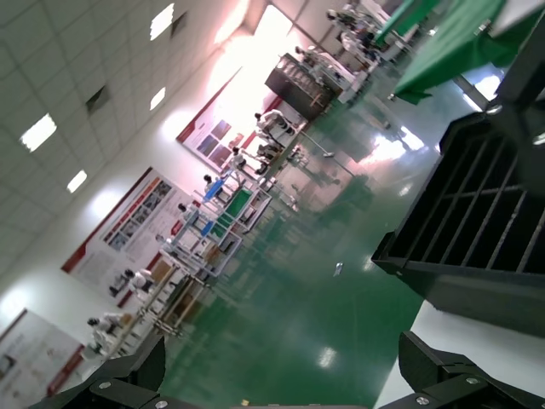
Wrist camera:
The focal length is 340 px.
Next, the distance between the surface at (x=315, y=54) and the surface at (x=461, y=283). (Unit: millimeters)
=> ~6185 mm.
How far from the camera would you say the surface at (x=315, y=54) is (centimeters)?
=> ~594.4 cm.
